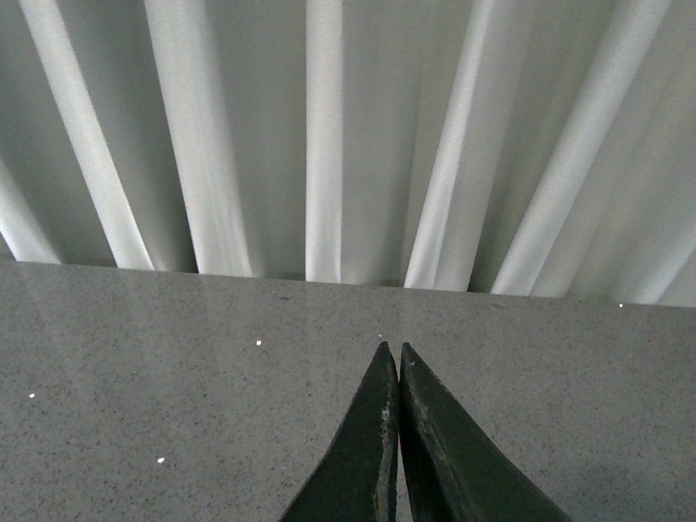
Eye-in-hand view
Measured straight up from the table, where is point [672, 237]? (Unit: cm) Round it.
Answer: 11
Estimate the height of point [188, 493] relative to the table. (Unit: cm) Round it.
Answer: 0
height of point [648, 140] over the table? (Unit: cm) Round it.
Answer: 22
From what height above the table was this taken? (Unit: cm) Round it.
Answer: 35
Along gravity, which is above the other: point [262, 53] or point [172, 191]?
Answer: point [262, 53]
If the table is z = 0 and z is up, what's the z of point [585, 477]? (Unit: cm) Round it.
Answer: 0
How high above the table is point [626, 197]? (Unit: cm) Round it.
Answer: 15
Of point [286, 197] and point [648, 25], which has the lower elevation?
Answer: point [286, 197]
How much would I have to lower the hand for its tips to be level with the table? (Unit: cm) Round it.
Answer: 28
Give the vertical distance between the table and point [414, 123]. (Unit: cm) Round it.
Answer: 22
